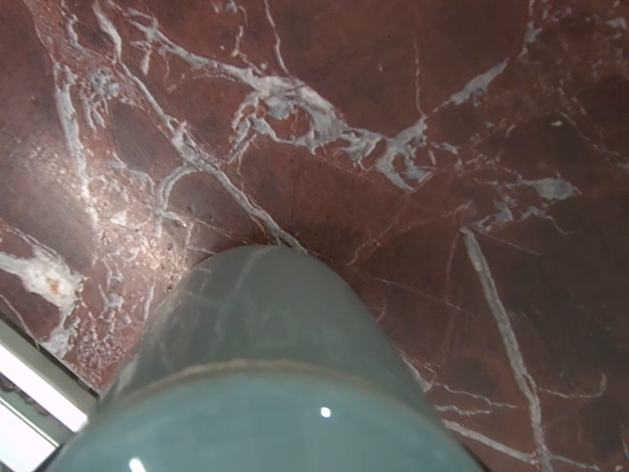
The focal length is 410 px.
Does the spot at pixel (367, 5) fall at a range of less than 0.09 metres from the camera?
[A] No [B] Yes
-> [A] No
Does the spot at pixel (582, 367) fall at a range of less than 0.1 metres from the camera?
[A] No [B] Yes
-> [A] No
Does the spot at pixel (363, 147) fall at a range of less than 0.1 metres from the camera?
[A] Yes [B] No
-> [B] No
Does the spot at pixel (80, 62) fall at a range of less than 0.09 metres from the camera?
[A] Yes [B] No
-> [B] No
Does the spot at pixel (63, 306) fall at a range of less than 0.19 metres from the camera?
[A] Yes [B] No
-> [A] Yes
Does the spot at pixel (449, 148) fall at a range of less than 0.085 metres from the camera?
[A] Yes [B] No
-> [B] No
